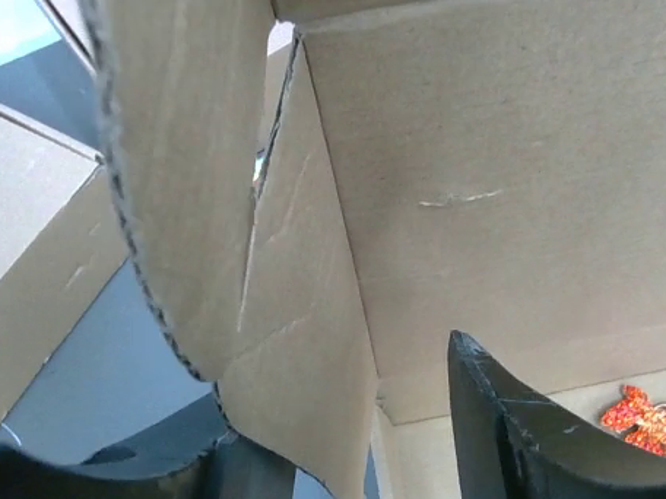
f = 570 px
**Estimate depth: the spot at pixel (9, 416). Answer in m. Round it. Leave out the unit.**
0.31

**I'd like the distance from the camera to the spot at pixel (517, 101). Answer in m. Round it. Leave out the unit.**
0.13

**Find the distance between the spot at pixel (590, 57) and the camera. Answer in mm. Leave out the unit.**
118

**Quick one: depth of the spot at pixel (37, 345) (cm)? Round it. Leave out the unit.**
31

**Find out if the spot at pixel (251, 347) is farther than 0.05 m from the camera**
yep

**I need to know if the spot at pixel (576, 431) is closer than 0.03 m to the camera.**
nope

